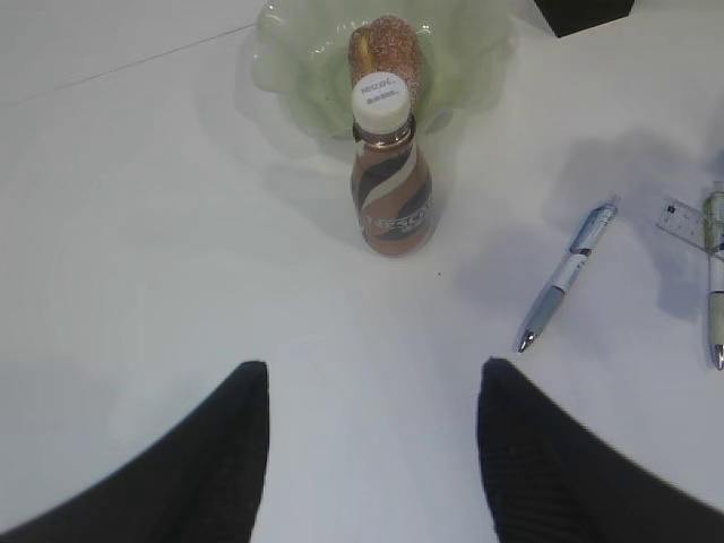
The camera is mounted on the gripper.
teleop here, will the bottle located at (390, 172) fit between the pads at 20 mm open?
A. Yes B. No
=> B
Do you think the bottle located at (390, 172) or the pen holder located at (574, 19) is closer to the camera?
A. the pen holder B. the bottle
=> B
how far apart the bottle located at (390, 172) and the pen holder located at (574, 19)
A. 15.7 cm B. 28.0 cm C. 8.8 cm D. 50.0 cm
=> B
